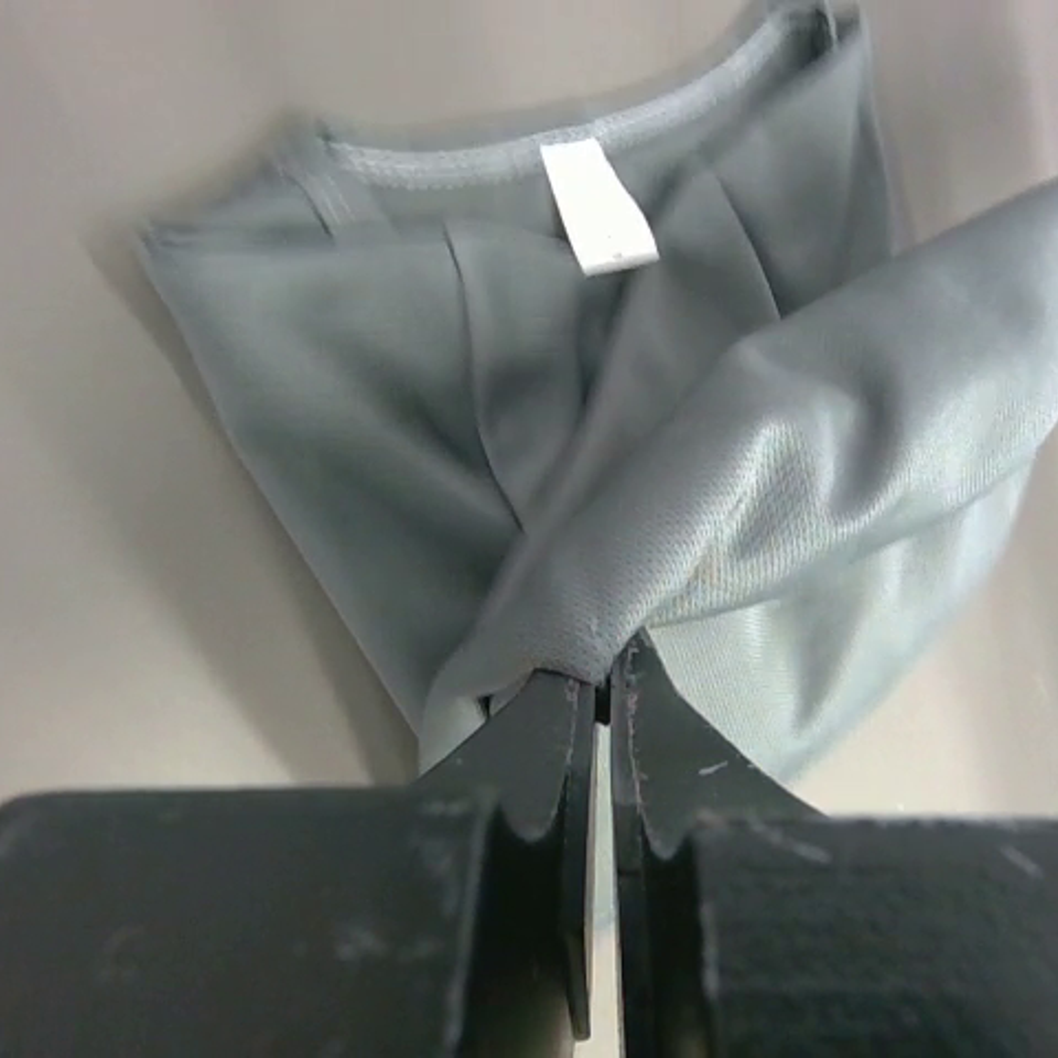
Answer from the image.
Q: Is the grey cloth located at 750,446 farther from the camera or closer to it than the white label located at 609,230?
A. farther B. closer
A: B. closer
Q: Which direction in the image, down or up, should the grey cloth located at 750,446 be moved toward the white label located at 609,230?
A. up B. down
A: A. up
